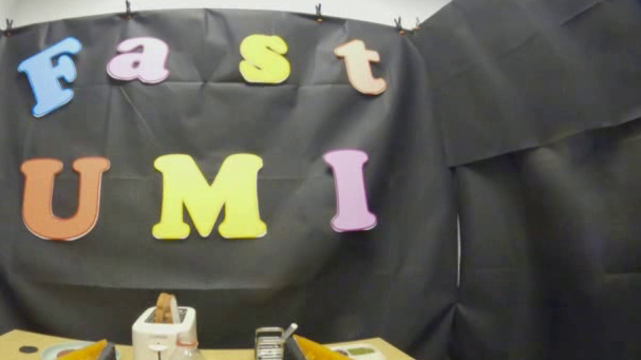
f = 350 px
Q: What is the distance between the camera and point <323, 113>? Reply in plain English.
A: From the viewpoint of this photo, point <323, 113> is 121.1 centimetres away.
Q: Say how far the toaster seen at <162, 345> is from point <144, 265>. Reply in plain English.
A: The Euclidean distance from the toaster seen at <162, 345> to point <144, 265> measures 40.8 centimetres.
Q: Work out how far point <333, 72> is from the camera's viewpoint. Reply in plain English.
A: Relative to the camera, point <333, 72> sits at a depth of 127.4 centimetres.
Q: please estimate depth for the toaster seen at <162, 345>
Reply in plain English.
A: The camera is separated from the toaster seen at <162, 345> by 56.6 centimetres.
